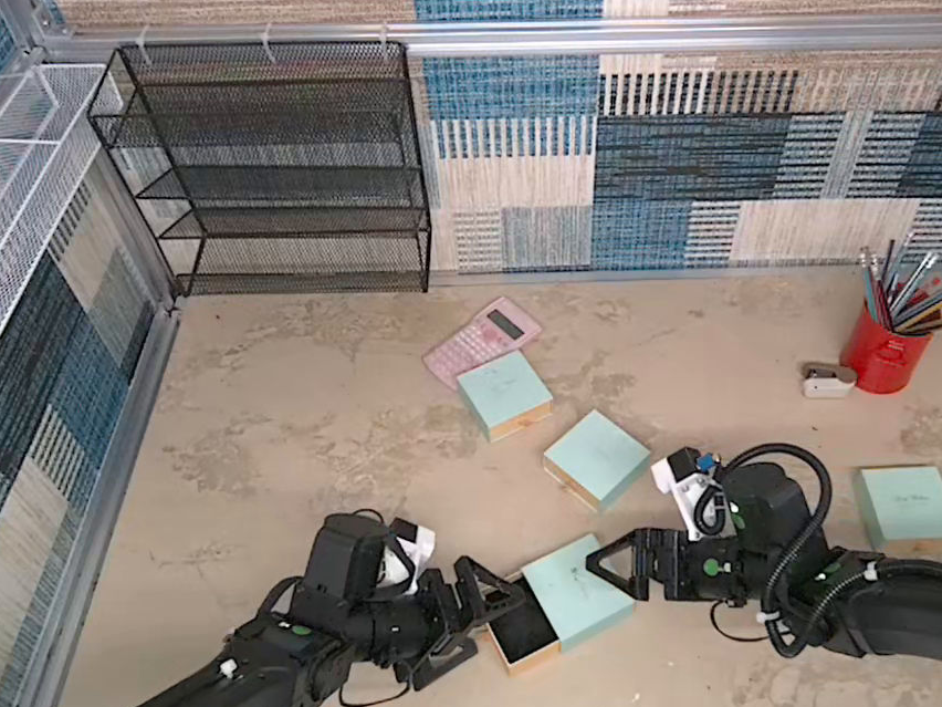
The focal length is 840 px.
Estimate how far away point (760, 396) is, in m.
1.085
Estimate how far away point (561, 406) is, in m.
1.086
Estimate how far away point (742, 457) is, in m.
0.833
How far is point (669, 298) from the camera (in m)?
1.210
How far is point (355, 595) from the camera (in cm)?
71.3
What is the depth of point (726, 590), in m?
0.772
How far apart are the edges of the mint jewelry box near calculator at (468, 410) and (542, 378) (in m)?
0.102
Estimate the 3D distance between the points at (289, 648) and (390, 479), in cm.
39.2
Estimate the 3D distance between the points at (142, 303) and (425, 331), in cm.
42.3
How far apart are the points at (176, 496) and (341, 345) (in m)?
0.286
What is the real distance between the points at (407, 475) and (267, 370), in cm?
26.6
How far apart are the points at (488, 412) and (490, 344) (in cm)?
12.1
